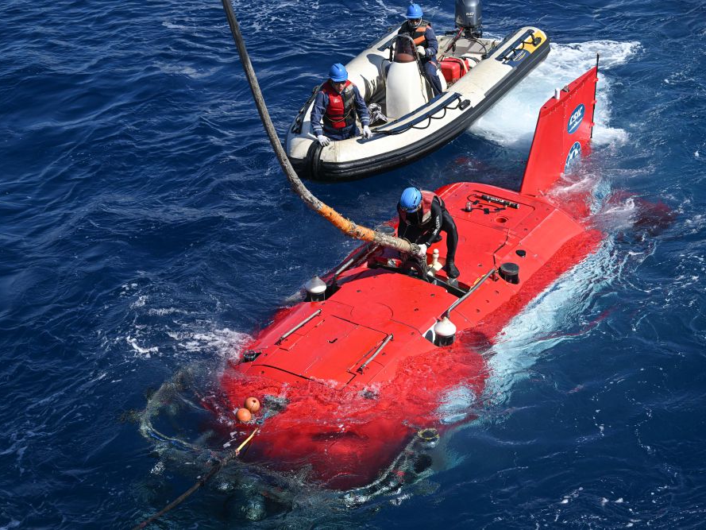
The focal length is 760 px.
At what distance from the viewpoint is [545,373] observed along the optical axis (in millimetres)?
8635

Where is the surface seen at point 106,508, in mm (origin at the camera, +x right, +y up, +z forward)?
(-2437, -2399, 7508)

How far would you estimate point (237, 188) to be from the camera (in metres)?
13.2

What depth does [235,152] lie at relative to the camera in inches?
562

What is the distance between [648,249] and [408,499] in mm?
5304

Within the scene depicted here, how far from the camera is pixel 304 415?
7.63 m

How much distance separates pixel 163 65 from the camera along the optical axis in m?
17.4

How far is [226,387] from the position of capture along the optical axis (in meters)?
8.09

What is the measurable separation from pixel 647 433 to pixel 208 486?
4.54 m

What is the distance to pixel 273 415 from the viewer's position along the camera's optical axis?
25.1 ft

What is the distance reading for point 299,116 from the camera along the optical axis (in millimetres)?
13260

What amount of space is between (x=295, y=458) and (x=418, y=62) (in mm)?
8489

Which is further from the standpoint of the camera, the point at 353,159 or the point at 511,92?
the point at 511,92

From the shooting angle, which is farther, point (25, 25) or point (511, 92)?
point (25, 25)

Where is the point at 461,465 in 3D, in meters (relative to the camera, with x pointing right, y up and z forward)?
(1.10, -2.03, 7.67)

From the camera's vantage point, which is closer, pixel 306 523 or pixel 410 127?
pixel 306 523

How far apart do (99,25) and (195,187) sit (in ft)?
27.9

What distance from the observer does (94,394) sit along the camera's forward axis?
29.5ft

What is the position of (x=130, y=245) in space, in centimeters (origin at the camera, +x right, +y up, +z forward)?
(-348, 30, 1191)

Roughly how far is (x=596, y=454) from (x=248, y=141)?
9283 millimetres

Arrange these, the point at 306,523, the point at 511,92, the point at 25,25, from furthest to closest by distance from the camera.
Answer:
the point at 25,25 → the point at 511,92 → the point at 306,523

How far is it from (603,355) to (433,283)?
217cm

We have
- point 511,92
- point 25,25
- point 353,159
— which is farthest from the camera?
point 25,25
